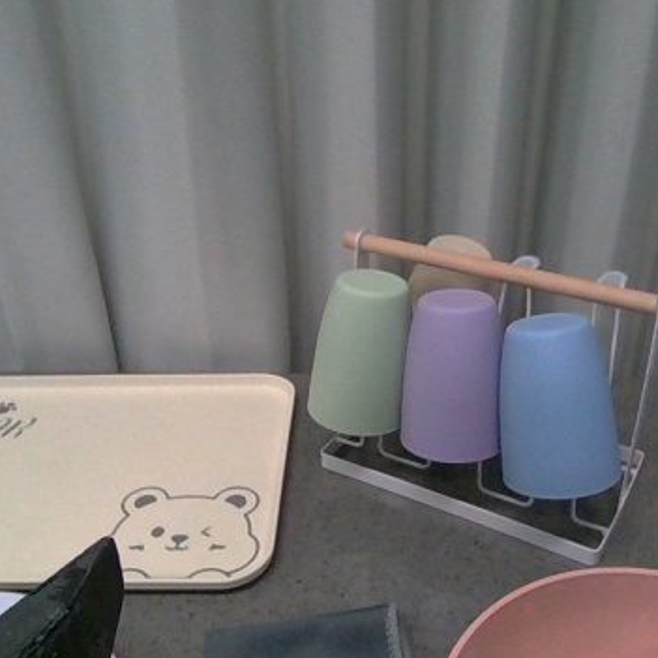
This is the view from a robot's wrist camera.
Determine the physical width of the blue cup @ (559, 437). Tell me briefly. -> I'd estimate 7.0cm.
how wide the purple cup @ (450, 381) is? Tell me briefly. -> Close to 6.3cm.
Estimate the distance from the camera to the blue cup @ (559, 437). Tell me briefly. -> Close to 46.6cm.
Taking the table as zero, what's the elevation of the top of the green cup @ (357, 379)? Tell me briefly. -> It reaches 16.4cm.
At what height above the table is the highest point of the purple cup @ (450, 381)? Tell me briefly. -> It reaches 16.4cm.
